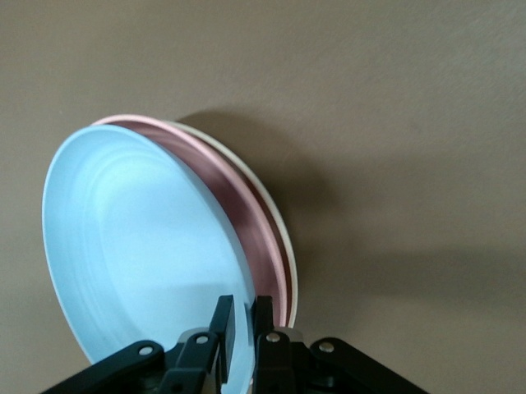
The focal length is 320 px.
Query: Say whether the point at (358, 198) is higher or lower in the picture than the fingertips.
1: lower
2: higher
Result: 2: higher
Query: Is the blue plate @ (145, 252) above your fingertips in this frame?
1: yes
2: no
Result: 1: yes
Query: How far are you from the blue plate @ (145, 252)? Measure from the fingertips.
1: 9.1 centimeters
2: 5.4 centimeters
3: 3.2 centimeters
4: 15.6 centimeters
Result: 1: 9.1 centimeters
